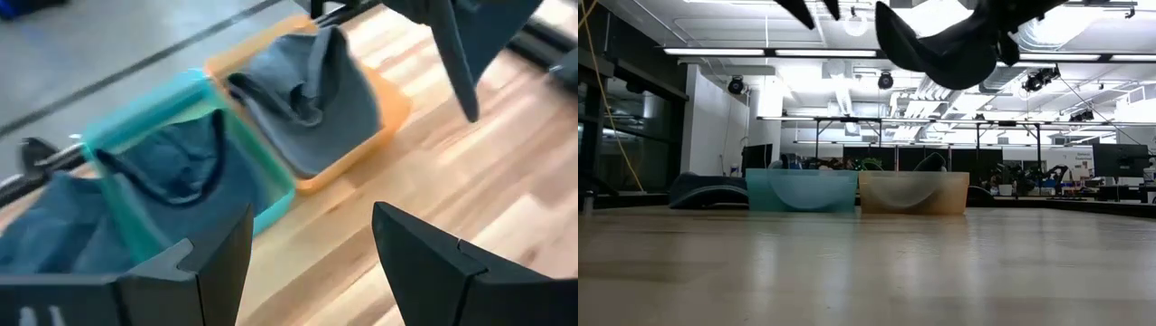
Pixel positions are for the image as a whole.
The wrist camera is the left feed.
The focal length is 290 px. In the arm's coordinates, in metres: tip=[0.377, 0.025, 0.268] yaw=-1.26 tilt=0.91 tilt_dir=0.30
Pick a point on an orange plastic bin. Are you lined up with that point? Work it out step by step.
Orange plastic bin: pixel (361, 136)
Going straight down, the gripper lands at: (299, 304)
Offset right in the image: about 0.087 m
Offset up in the image: about 0.206 m
Image right, in the arm's axes = (cos(yaw), sin(yaw)) = (cos(-1.26), sin(-1.26)) = (0.306, -0.952)
Image up, in the arm's axes = (-sin(yaw), cos(yaw)) = (0.952, 0.306)
Move = offset right * image right + offset up * image up = 0.087 * (0.306, -0.952) + 0.206 * (0.952, 0.306) = (0.223, -0.020) m
Target = tip + move = (0.377, 0.025) + (0.223, -0.020) = (0.600, 0.005) m
Length of the move = sqrt(0.223^2 + (-0.020)^2) = 0.224 m
Lined up (within 0.02 m)? 0.224 >= 0.02, so no
